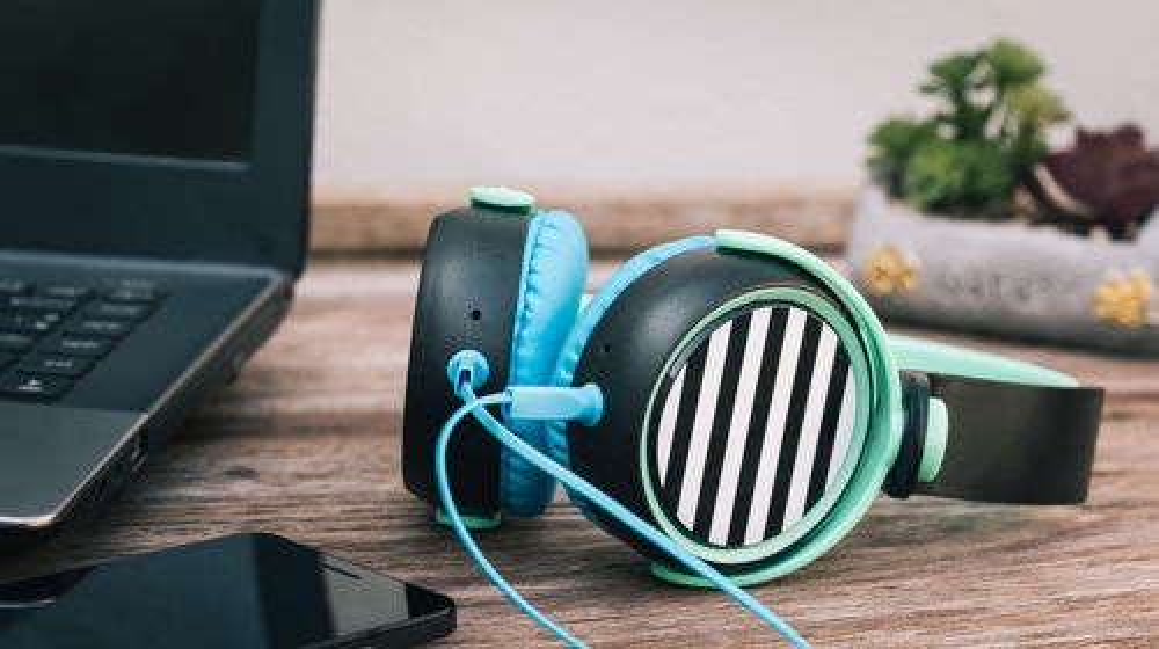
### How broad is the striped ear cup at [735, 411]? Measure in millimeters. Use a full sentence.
From the image, the width of the striped ear cup at [735, 411] is estimated at 80 mm.

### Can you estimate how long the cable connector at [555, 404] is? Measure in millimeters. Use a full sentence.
At its longest, the cable connector at [555, 404] measures roughly 24 mm.

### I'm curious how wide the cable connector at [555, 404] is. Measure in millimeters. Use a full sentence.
Edge to edge, the cable connector at [555, 404] spans 7 mm.

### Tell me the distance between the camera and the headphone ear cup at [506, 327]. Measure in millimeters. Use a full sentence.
From the look of it, the headphone ear cup at [506, 327] is 472 mm from the camera.

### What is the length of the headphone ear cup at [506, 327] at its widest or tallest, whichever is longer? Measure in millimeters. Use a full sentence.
Measured along its longest side, the headphone ear cup at [506, 327] is about 78 mm.

